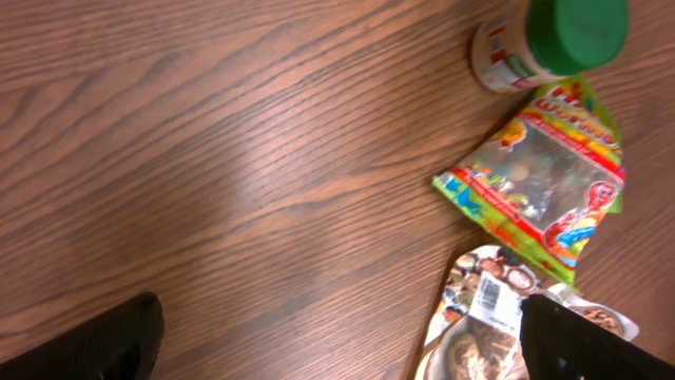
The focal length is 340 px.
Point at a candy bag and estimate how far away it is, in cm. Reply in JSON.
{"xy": [535, 186], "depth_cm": 26.2}
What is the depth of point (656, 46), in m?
0.361
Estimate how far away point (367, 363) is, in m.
0.277
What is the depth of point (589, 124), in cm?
26.8
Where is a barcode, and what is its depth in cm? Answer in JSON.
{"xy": [488, 299], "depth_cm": 27.7}
